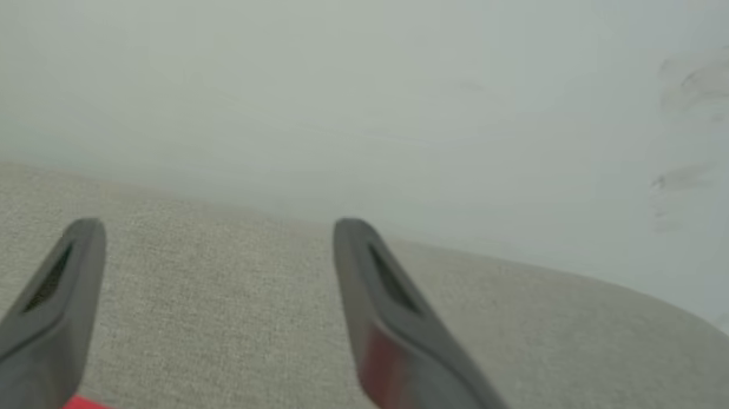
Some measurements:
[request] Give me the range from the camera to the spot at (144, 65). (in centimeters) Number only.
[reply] 53.7
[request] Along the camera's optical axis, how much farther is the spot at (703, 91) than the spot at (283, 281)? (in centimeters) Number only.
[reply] 22.6
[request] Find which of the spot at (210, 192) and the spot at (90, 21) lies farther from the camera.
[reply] spot at (210, 192)
